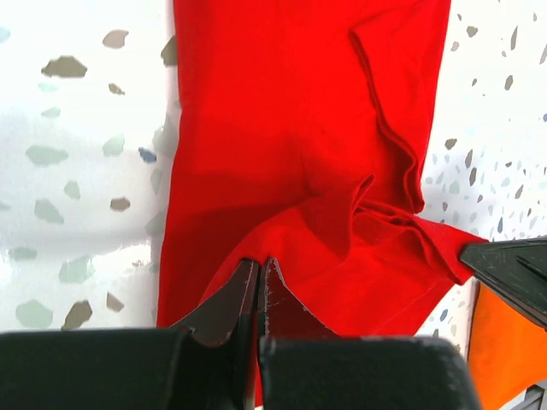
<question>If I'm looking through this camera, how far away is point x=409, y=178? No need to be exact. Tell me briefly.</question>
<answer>Depth: 285 millimetres.</answer>
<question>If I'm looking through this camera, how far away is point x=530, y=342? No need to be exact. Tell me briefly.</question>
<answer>Depth: 461 millimetres.</answer>
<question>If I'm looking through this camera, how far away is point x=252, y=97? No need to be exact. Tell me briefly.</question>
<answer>Depth: 205 millimetres.</answer>
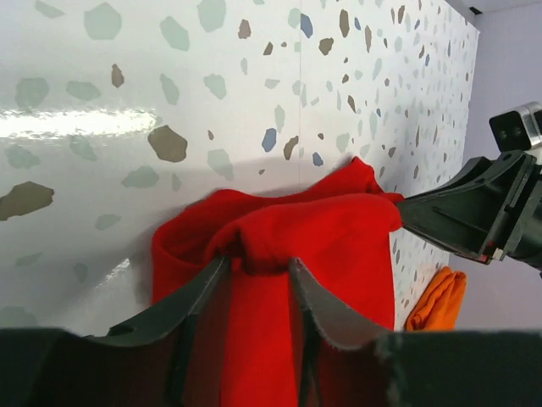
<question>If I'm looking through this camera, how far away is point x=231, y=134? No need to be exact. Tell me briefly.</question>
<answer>Depth: 184 millimetres.</answer>
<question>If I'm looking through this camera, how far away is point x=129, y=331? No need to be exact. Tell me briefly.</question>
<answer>Depth: 67 millimetres.</answer>
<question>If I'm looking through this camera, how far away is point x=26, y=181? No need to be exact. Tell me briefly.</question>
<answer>Depth: 116 millimetres.</answer>
